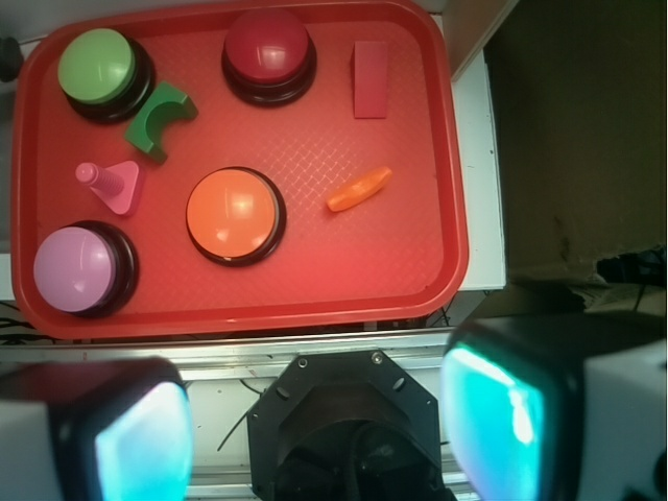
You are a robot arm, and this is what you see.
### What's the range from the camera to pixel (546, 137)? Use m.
0.31 metres, roughly.

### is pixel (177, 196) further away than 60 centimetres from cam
No.

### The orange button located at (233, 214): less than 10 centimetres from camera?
No.

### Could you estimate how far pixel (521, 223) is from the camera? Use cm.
Estimated at 37 centimetres.

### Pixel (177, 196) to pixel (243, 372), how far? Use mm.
Around 171 millimetres, point to point.

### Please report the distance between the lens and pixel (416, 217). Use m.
It's 0.32 metres away.

